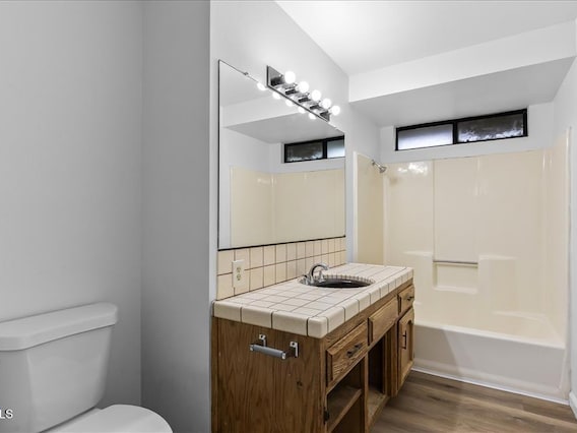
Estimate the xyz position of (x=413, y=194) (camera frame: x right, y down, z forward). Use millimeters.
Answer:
(1328, -231, 3578)

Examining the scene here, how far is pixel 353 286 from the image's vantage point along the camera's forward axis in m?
2.11

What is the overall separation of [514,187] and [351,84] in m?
1.78

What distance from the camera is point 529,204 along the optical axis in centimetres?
307

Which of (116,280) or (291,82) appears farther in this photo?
(291,82)

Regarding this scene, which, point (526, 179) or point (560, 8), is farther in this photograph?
point (526, 179)

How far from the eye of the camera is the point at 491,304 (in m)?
3.18

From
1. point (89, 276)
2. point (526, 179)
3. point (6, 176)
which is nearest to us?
point (6, 176)

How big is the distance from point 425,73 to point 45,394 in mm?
2922

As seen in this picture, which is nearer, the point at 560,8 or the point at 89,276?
the point at 89,276

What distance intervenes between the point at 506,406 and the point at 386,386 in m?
0.89

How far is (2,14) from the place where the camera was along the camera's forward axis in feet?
4.22

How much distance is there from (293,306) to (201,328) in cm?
44

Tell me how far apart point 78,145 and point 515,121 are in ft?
11.5

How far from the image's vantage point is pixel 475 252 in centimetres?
327

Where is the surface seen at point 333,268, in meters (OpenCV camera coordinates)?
(0.34, 0.39, 2.53)

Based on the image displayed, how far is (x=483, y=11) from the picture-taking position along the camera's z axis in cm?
204

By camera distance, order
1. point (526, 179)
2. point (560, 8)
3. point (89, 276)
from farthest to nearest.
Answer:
point (526, 179) > point (560, 8) > point (89, 276)

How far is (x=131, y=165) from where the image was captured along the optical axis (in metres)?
1.75

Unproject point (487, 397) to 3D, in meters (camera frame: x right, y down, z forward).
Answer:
(1.39, 1.27, 2.36)

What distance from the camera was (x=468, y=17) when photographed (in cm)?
210

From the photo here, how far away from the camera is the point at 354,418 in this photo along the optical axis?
1703 mm

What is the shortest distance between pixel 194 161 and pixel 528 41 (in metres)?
2.32
